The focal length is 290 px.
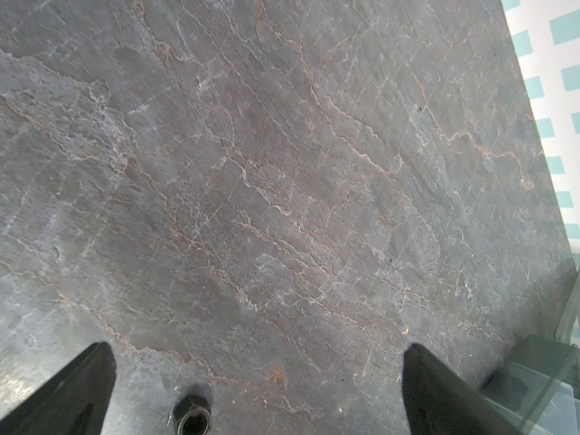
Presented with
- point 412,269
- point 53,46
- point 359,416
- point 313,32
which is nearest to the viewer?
point 53,46

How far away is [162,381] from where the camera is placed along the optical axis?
173mm

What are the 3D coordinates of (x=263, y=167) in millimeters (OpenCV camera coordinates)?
(-19, -33, 200)

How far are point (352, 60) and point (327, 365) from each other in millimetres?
230

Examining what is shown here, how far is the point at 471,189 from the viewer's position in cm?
34.7

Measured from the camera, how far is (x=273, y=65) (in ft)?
0.653

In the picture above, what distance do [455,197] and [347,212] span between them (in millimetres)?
151

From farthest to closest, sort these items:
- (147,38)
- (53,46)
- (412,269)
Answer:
1. (412,269)
2. (147,38)
3. (53,46)

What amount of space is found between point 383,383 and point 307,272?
0.132m

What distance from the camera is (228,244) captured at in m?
0.190

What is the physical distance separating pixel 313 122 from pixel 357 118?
4.6cm

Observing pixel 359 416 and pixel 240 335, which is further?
pixel 359 416

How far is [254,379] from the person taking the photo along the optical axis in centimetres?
20.8

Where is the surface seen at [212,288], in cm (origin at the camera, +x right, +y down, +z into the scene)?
(-5.0, 4.2, 18.6)

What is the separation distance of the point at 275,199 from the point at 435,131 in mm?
194

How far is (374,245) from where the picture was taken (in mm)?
266

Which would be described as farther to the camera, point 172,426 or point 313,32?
point 313,32

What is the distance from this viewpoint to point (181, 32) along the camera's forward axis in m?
0.162

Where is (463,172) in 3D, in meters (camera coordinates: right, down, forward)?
(0.182, -0.047, 0.335)

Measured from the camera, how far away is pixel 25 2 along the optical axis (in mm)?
120

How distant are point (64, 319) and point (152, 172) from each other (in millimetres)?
84

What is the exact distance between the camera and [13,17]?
118 mm

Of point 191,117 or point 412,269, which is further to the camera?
point 412,269
